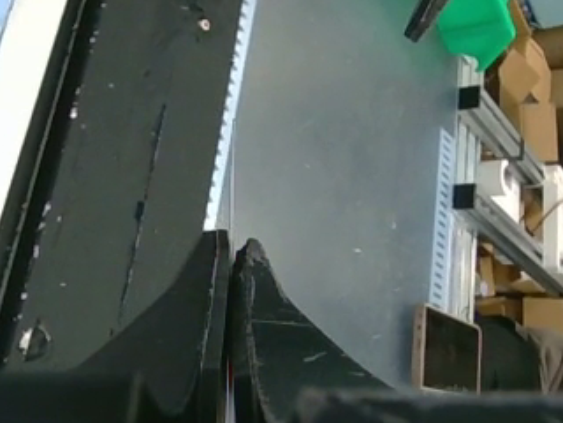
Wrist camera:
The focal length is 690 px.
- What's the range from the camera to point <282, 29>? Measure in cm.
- 53.8 cm
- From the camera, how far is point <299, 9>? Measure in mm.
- 560 mm
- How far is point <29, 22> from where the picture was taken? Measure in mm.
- 342 mm
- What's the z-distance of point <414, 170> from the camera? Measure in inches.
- 28.6 in
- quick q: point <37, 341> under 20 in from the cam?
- yep
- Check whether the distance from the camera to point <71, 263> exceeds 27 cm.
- yep
